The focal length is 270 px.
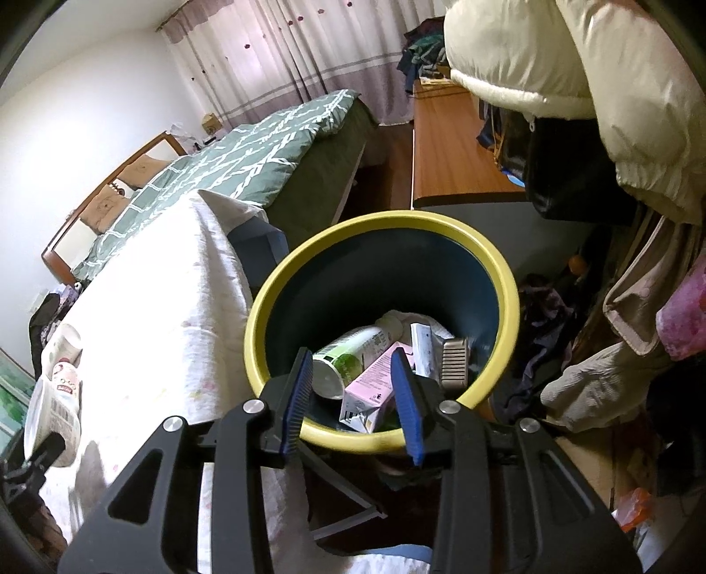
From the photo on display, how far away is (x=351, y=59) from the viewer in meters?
1.924

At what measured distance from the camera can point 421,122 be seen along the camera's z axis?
0.782 meters

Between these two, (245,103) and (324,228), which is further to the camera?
(245,103)

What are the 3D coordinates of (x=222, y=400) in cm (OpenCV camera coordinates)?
(-9.1, 7.9, 16.6)

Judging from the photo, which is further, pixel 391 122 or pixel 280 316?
pixel 391 122

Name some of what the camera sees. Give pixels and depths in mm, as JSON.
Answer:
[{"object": "yellow-rimmed bin", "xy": [264, 318], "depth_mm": 251}, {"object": "pink carton", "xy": [375, 389], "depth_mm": 245}, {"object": "green-white bottle", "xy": [353, 358], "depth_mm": 274}]

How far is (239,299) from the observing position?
0.998 ft

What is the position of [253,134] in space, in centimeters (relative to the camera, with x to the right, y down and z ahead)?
(-67.3, -107.1, 156.9)

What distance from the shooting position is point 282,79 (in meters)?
2.171

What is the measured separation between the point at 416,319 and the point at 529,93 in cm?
29.2

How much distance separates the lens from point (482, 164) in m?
0.514

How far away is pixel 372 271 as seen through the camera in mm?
321

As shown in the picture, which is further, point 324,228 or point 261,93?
point 261,93

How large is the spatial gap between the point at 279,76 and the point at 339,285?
2.981m

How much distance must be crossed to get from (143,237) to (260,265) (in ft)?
0.854

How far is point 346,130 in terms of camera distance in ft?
4.523

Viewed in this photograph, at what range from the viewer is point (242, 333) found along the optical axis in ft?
0.872

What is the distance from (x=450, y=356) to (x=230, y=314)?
23.5 cm
